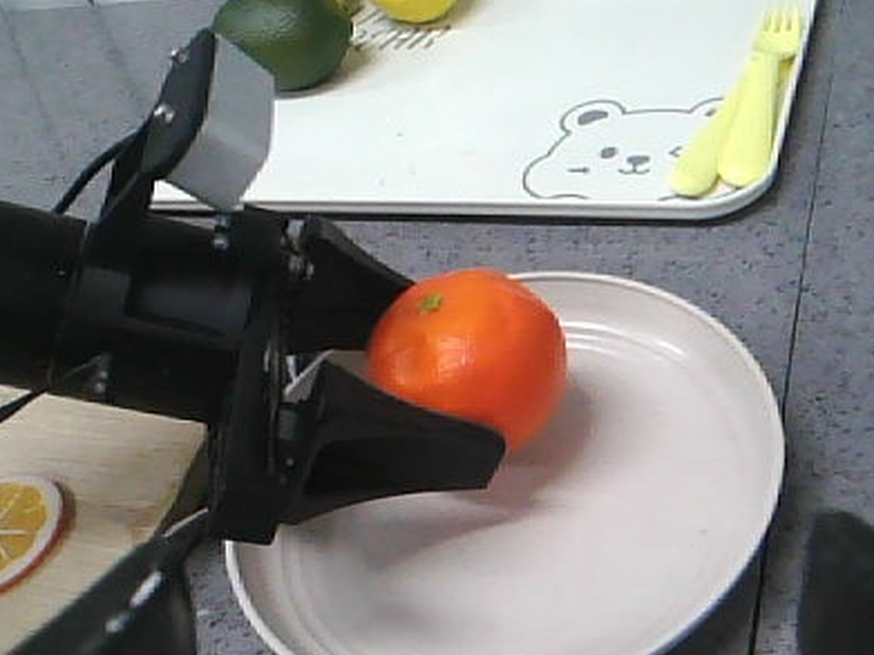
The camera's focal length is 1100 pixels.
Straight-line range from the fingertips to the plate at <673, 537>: 259 mm.
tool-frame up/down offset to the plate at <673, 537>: Down: 129 mm.
